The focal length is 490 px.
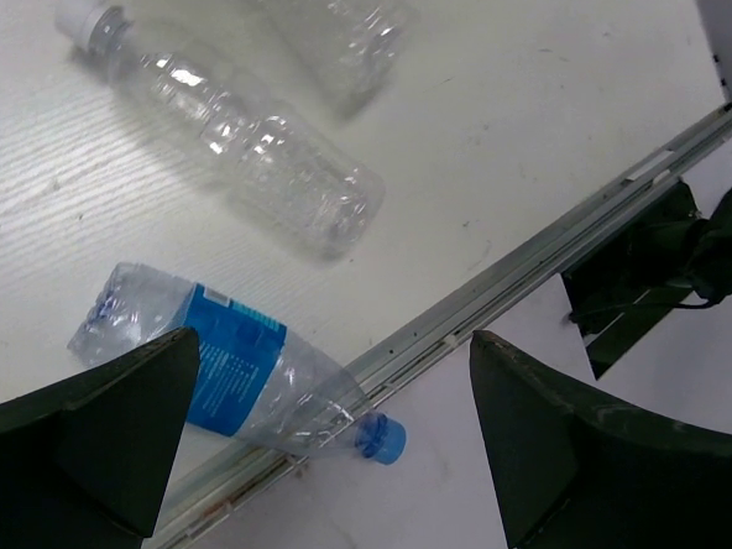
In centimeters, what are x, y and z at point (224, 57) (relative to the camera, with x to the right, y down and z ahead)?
(-8.6, -13.1, 29.2)

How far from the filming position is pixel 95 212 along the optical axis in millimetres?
295

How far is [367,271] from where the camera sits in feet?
1.23

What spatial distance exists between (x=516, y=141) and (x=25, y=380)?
41.3 cm

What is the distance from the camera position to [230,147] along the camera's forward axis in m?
0.30

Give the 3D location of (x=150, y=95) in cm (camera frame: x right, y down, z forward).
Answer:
(-13.1, -10.8, 29.1)

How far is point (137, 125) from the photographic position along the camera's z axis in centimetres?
30.6

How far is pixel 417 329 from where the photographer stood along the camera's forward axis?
0.39 m

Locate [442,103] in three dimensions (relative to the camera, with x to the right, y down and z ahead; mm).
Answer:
(62, -140, 403)

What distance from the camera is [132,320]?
0.27 meters

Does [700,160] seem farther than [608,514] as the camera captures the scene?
Yes

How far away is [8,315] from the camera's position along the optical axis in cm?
27.5

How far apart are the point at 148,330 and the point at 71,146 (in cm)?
12.5

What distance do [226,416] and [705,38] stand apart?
63.4 cm

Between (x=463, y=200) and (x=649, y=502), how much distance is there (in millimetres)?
367

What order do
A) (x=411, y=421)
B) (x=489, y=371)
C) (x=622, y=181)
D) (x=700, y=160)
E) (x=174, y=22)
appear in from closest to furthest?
(x=489, y=371)
(x=174, y=22)
(x=411, y=421)
(x=622, y=181)
(x=700, y=160)

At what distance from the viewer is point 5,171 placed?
27.5 cm

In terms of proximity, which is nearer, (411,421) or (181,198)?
(181,198)

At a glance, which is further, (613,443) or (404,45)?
(404,45)

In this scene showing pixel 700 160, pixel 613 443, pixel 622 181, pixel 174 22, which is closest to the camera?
pixel 613 443

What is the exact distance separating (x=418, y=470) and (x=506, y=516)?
11.59 inches

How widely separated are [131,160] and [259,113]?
3.53 inches

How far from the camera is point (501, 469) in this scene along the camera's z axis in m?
0.12
